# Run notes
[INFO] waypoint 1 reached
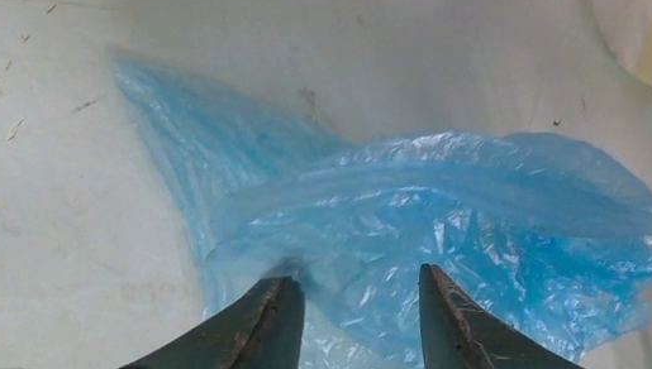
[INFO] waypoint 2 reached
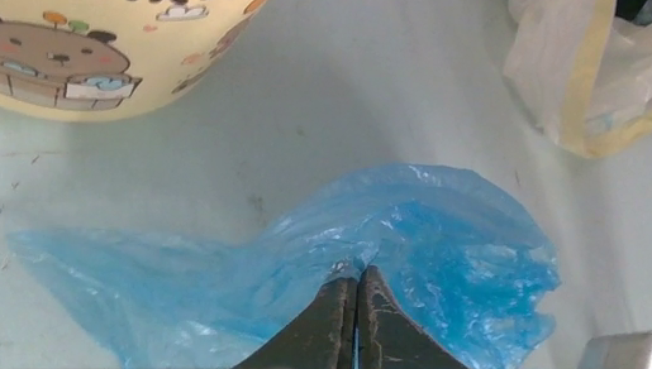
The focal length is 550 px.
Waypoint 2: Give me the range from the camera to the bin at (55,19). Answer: approx. 22.6 cm
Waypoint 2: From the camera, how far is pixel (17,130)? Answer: approx. 33.2 cm
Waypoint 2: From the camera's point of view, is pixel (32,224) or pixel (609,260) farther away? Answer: pixel (609,260)
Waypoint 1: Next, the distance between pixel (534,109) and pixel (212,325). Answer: approx. 40.0 cm
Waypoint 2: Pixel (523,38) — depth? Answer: approx. 55.7 cm
